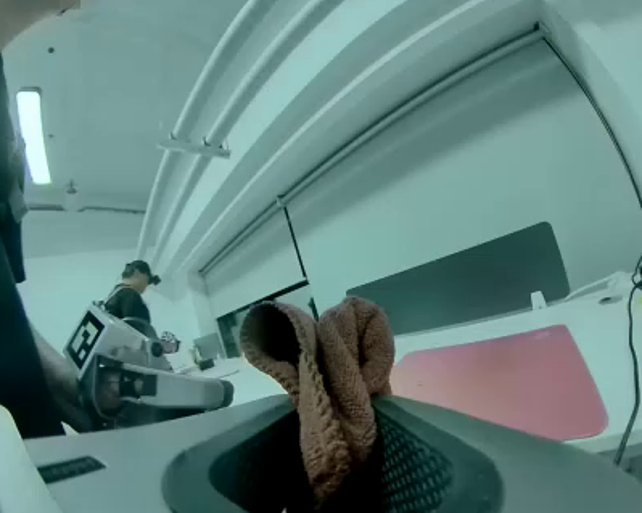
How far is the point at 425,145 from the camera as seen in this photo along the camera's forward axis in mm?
1055

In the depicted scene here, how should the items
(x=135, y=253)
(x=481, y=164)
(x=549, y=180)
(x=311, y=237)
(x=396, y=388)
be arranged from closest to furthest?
(x=396, y=388) → (x=549, y=180) → (x=481, y=164) → (x=311, y=237) → (x=135, y=253)

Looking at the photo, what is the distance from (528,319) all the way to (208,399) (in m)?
0.773

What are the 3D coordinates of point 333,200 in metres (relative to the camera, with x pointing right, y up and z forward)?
(0.078, 0.350, 1.485)

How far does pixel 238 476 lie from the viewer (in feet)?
0.188

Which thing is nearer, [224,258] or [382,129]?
[382,129]

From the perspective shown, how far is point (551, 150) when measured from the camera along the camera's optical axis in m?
0.676

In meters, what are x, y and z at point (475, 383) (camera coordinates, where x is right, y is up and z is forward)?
(0.287, -0.237, 0.366)

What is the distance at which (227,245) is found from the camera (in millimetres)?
2406

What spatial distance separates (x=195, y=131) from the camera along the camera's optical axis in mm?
1288

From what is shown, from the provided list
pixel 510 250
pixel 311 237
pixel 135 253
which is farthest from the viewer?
pixel 135 253

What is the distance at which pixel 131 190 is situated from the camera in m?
2.805

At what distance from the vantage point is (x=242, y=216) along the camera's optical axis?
1.913m

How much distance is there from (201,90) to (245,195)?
82.4 cm

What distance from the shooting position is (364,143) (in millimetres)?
1292

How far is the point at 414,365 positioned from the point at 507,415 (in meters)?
0.342

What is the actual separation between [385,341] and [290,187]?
1662 mm

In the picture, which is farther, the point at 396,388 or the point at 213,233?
the point at 213,233

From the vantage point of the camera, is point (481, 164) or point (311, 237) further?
point (311, 237)

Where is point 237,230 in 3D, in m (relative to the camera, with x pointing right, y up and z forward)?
(-0.757, 0.235, 2.149)

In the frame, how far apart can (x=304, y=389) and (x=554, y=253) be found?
809 mm

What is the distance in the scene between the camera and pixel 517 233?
597 mm

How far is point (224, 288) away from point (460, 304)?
2463 mm
